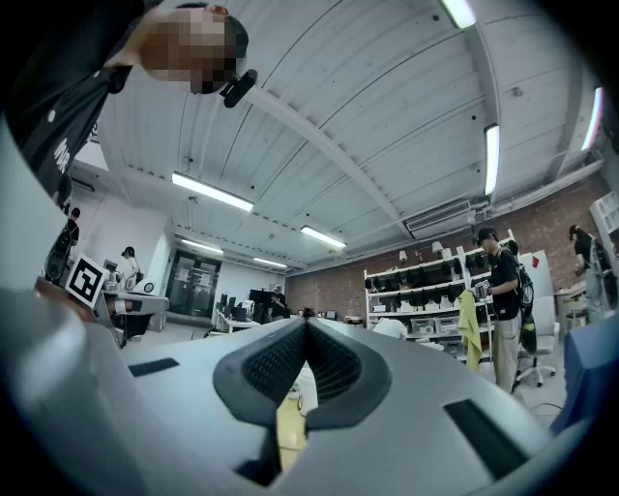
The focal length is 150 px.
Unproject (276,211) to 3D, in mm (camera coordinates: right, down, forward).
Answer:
(-612, -655, 2959)

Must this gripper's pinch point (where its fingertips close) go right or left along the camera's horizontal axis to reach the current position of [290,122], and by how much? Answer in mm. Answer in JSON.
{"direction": "left", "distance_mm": 142}

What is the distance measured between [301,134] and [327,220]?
6.597ft

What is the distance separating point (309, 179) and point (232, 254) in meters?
4.112

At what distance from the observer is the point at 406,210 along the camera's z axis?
2.588 meters

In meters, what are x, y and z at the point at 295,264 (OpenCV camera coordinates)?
(-0.406, 0.832, 5.673)

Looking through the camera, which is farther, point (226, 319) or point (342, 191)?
point (226, 319)

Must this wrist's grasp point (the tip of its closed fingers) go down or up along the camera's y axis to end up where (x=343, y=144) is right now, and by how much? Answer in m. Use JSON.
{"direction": "up", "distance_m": 1.264}

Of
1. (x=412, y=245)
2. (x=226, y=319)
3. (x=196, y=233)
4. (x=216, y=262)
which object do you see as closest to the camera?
(x=226, y=319)

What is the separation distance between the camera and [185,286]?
4.300 m

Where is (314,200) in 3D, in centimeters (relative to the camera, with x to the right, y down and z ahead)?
(15.9, -77.6, 256.4)

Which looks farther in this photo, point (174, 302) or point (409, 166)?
point (174, 302)

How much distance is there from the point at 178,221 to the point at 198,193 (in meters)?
1.856

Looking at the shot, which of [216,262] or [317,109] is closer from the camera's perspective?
[317,109]

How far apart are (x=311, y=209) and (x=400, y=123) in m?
2.016

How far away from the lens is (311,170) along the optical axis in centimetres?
196.6

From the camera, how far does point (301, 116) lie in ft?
4.155

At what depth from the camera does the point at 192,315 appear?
418.8 cm

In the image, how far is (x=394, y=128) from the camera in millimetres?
1280

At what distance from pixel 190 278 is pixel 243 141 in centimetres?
514.8

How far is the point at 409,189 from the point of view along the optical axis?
2082 mm

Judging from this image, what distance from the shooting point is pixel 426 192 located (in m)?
2.055

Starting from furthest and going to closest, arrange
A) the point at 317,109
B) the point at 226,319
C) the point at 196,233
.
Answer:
the point at 196,233
the point at 226,319
the point at 317,109

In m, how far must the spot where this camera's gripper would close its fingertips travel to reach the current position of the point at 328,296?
5.020

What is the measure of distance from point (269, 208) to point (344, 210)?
1.498 m

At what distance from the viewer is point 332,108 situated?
1.196m

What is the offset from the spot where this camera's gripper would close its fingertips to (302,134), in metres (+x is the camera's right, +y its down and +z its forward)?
(-0.030, -1.182, 1.212)
